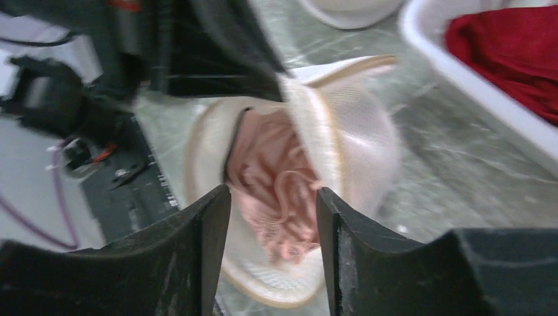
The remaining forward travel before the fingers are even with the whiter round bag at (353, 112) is 9 cm.
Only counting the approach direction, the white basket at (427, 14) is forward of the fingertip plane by 20 cm.
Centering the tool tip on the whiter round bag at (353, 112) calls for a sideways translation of 6 cm to the right.
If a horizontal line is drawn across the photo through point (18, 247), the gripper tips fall above it.
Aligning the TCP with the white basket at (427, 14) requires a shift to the right.
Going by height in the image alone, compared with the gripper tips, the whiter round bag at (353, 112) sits higher.
